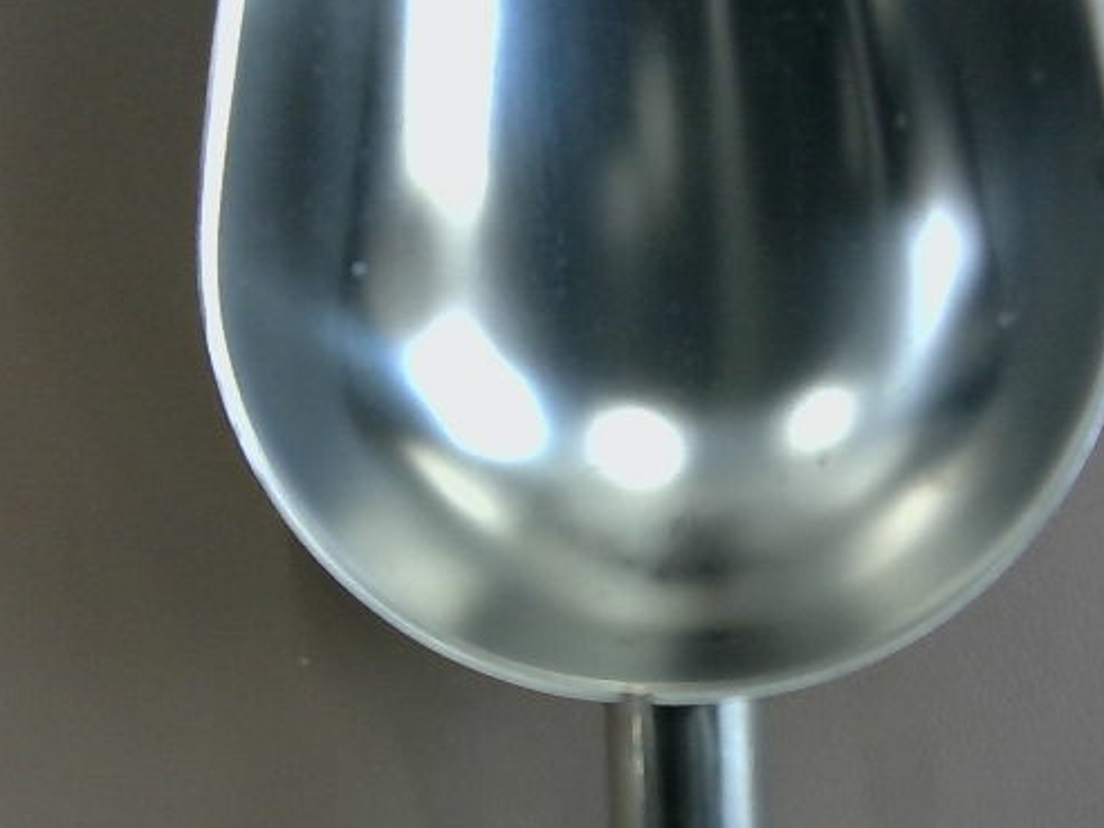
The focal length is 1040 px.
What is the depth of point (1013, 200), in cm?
11.8
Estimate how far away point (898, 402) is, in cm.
12.0
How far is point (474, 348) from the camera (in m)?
0.122
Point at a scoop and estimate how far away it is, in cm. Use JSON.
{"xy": [672, 299], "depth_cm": 12.7}
